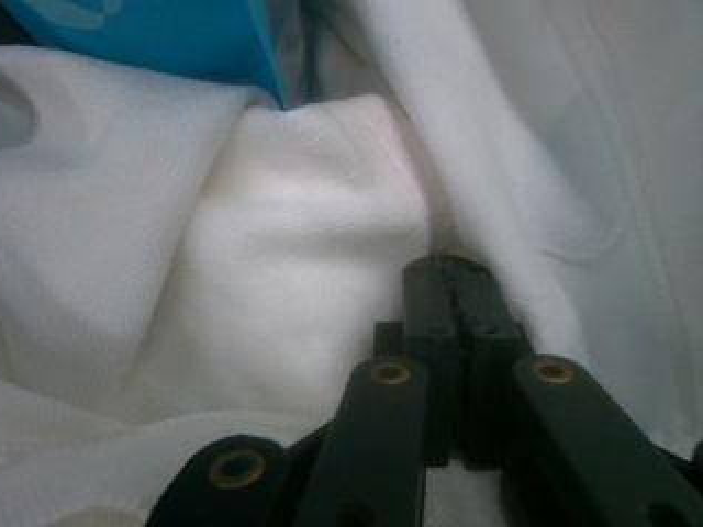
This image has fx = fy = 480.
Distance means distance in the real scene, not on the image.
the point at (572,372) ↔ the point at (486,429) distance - 1.6 centimeters
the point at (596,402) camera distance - 5.9 centimeters
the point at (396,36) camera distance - 8.4 centimeters
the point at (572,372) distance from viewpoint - 6.5 centimeters
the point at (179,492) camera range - 5.3 centimeters
